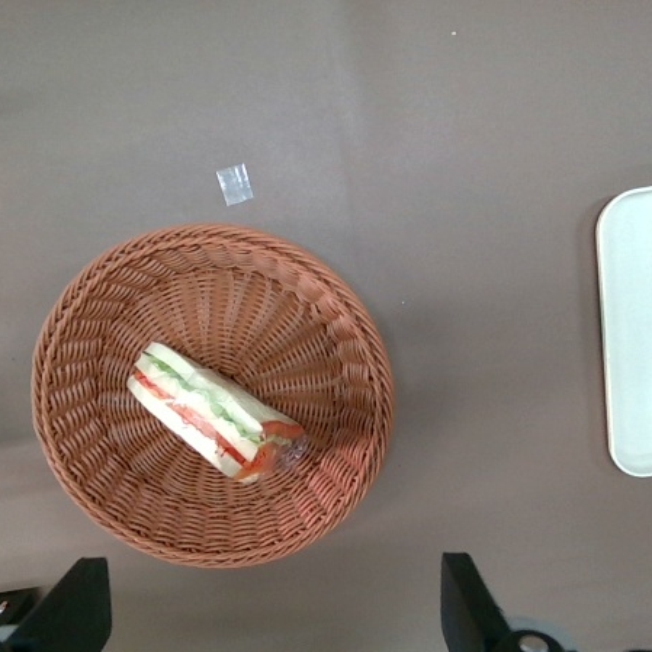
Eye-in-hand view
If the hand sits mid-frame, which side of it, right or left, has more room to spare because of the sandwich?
right

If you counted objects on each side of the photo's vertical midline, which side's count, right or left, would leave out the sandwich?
right

